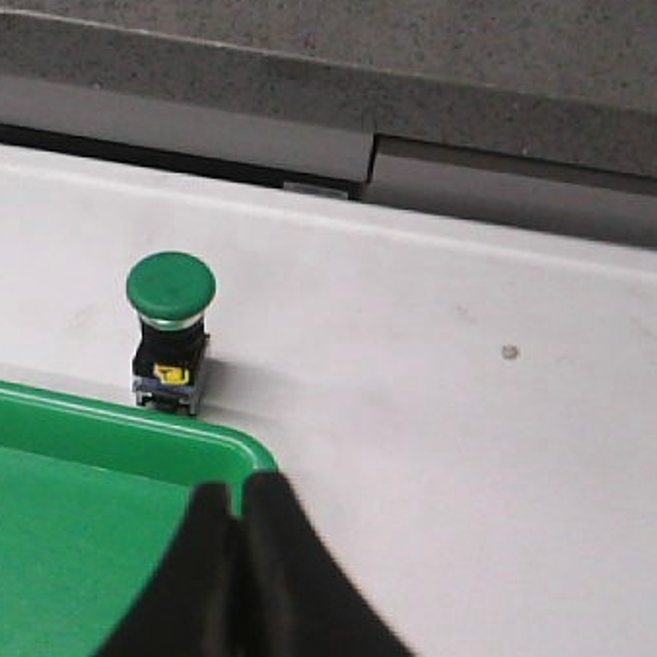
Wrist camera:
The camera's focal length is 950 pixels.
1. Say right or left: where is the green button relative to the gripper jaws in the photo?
left
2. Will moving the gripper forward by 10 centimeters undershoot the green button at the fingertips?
yes
